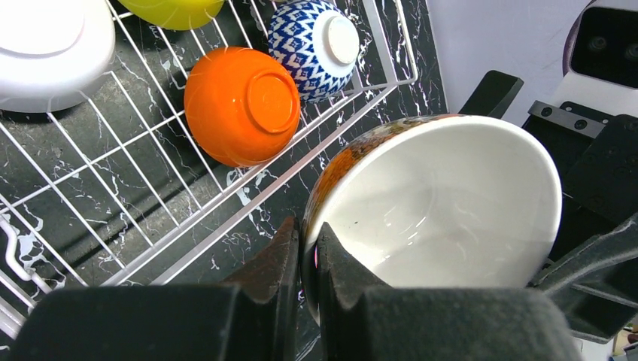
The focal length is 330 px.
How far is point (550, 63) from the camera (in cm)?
60.4
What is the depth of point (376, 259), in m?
0.18
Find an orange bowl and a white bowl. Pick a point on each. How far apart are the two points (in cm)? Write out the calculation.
Orange bowl: pixel (242, 105), depth ≈ 27.1 cm
White bowl: pixel (59, 33), depth ≈ 18.5 cm
Gap in the image plane ≈ 9.1 cm
Depth gap = 27.1 - 18.5 = 8.6 cm
Total distance = √(gap in the image plane² + depth gap²) = √(9.1² + 8.6²) = 12.5 cm
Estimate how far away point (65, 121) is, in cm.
26.7
